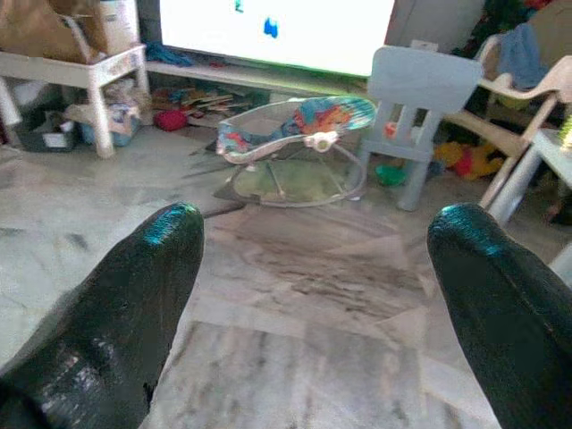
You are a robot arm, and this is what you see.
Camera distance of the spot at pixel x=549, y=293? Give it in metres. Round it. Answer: 0.06 m from the camera.
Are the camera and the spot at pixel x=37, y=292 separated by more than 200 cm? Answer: no
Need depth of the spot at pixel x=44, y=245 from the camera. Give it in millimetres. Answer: Maybe 1144 mm.
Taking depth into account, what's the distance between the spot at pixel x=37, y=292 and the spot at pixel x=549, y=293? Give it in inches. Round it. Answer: The distance is about 48 in.
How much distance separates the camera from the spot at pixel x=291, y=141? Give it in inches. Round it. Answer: Roughly 53 in.
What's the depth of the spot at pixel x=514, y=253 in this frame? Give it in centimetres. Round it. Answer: The camera is 7 cm from the spot at pixel x=514, y=253.
